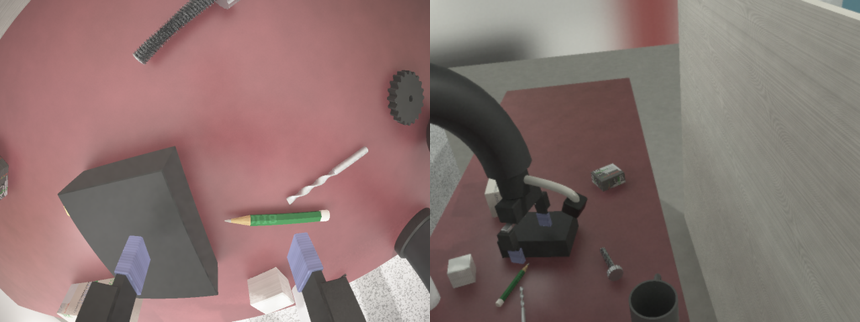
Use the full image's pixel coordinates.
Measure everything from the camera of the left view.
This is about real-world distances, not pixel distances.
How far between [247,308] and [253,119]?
0.273 metres

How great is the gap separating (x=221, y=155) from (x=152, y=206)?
0.208 ft

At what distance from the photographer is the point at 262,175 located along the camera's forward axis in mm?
160

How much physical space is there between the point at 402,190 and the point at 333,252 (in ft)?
0.377

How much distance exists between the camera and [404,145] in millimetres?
149

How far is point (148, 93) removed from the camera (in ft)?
0.443

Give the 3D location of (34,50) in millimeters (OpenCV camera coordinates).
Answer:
(-162, -99, 113)

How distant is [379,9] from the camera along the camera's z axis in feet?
0.329

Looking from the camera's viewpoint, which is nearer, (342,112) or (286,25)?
(286,25)

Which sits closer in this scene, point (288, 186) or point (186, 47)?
point (186, 47)

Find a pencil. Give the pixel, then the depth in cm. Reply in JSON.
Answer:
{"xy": [282, 217], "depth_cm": 16.7}

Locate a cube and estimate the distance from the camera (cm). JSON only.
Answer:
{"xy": [270, 291], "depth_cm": 18.2}

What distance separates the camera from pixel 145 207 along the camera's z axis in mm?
122

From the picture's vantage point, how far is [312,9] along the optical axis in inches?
4.28

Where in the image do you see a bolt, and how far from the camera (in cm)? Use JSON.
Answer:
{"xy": [175, 24], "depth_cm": 10.3}

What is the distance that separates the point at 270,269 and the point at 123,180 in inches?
7.41

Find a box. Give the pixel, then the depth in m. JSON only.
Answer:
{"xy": [150, 213], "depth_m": 0.124}

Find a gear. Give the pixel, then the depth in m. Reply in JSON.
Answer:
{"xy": [405, 97], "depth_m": 0.120}

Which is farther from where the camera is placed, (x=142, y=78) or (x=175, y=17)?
(x=142, y=78)

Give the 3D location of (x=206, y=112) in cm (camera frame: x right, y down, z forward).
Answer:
(-0.6, -3.4, 14.1)

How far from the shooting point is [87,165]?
15.7cm

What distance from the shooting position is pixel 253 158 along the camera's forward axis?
0.155 metres
